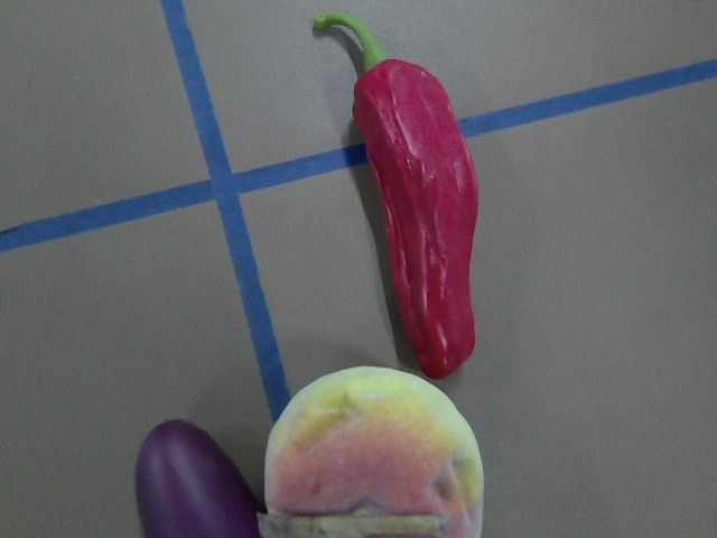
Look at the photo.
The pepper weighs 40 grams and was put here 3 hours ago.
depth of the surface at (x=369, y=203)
Roughly 24.1 cm.

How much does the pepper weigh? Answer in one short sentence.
The pepper weighs 40 grams.

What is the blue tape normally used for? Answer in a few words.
Masking or marking surfaces

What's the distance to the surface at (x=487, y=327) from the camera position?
23.6 cm from the camera.

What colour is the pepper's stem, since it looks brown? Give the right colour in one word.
Green

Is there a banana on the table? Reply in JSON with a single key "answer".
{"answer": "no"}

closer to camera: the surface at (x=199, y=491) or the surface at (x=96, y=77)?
The surface at (x=199, y=491) is closer.

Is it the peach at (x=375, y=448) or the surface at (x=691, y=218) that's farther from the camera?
The surface at (x=691, y=218) is the farther one.

